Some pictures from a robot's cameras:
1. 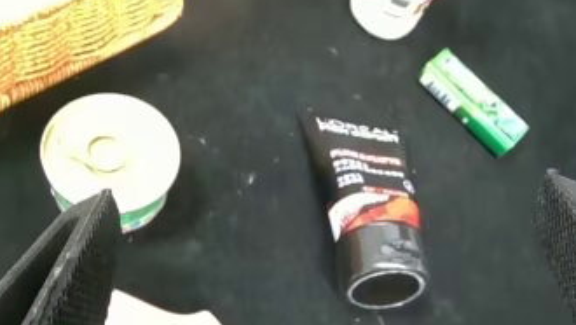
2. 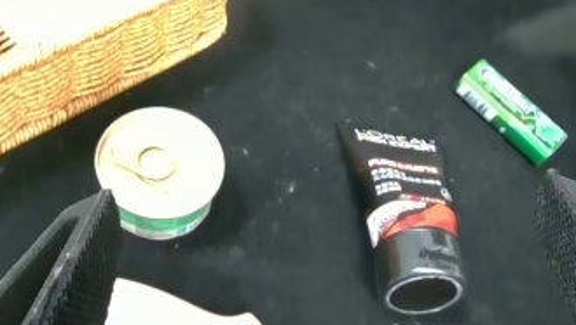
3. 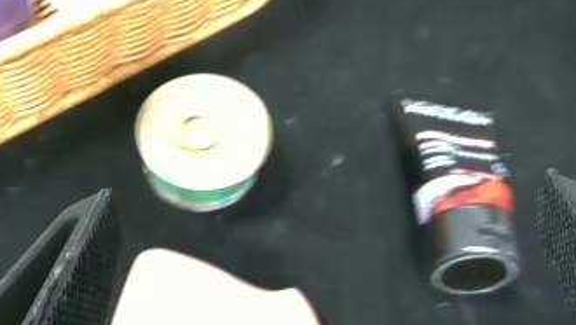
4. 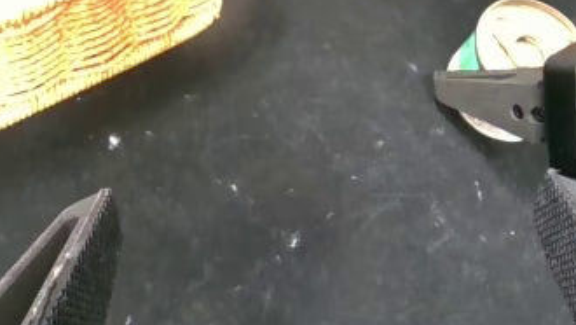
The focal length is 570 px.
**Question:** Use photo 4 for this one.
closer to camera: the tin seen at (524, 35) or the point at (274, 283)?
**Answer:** Weighing the tin seen at (524, 35) against the point at (274, 283) for camera distance, the nearer is the point at (274, 283).

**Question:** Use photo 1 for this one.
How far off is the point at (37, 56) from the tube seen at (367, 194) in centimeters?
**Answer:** The segment joining the tube seen at (367, 194) and the point at (37, 56) has a length of 19 cm.

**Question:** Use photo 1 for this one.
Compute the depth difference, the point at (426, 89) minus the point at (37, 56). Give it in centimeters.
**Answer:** The point at (426, 89) sits deeper in the scene than the point at (37, 56), by 11 cm.

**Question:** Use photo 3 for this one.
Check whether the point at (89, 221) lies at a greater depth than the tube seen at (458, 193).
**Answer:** Nope.

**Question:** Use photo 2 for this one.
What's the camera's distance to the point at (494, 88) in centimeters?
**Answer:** From where the picture was taken, the point at (494, 88) is about 40 cm away.

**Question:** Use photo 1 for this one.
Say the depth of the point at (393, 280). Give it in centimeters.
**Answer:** Along the camera's viewing axis, the point at (393, 280) is 30 cm out.

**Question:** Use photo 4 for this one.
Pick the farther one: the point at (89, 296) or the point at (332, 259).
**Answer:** Of the point at (89, 296) and the point at (332, 259), the one sitting further away is the point at (332, 259).

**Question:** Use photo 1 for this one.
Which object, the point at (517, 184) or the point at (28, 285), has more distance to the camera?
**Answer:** Out of the point at (517, 184) and the point at (28, 285), the one further from the camera is the point at (517, 184).

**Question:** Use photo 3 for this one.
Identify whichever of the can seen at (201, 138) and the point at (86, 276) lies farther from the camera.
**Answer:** Depth comparison of the can seen at (201, 138) and the point at (86, 276): the farther is the can seen at (201, 138).

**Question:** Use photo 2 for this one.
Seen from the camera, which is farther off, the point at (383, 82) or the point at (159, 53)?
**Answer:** Of the two, the point at (383, 82) and the point at (159, 53), the farther is the point at (383, 82).

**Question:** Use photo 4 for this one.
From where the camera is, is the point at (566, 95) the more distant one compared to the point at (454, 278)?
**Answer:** Nope.

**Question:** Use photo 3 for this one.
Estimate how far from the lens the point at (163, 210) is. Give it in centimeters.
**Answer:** The distance between the camera and the point at (163, 210) comes out to 30 cm.

